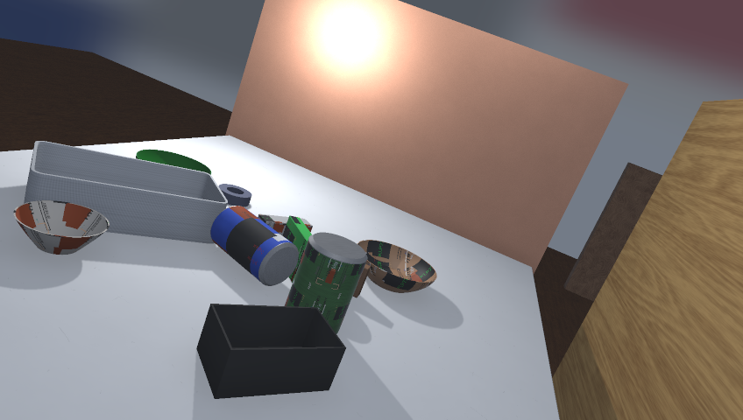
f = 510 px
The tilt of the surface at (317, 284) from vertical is 0 degrees.
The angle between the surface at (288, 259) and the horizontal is 90 degrees.
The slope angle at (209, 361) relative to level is 90 degrees.
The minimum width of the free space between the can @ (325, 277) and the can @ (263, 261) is 1.8 inches.
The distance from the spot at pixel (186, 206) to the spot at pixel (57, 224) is 6.0 inches.
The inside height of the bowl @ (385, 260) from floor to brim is 1.3 inches.
